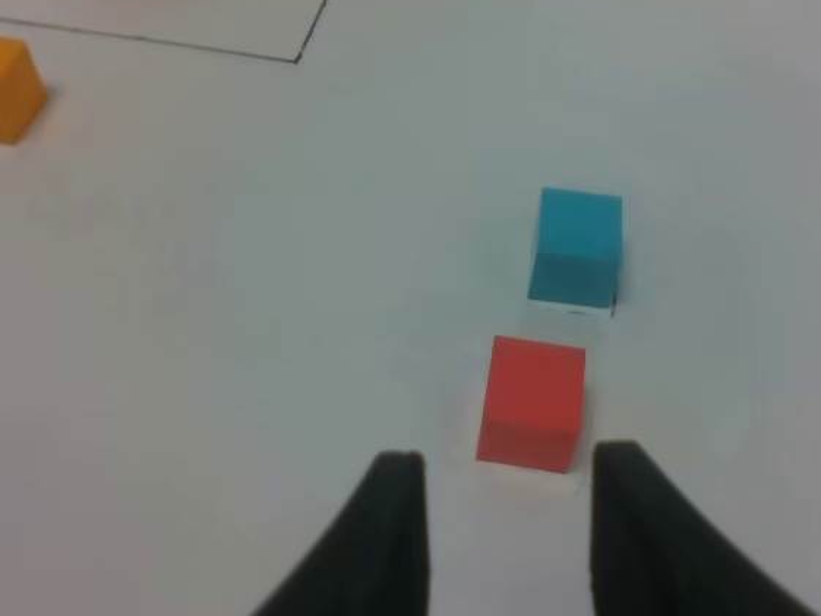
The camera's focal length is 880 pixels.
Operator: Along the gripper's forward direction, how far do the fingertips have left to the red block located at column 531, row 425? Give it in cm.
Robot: 19.3 cm
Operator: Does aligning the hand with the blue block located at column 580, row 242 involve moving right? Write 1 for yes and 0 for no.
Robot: 1
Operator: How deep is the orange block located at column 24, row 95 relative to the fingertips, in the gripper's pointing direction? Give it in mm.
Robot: 369 mm
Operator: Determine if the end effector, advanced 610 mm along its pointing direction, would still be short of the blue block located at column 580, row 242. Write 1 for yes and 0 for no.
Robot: 0
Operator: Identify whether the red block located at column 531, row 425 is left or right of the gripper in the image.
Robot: right
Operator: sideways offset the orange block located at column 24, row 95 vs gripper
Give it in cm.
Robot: 23.5 cm left
